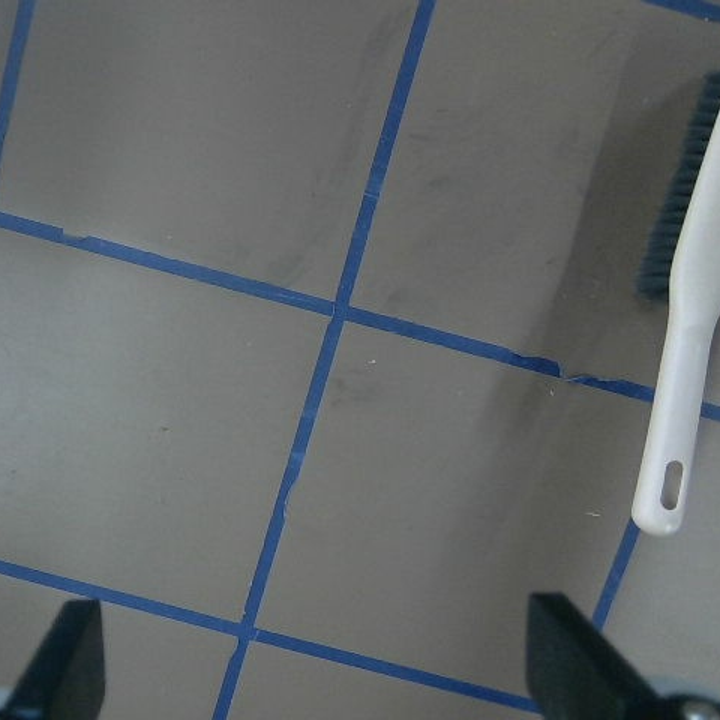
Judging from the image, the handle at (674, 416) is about 12.1 centimetres long.
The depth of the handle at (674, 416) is 39.4 centimetres.
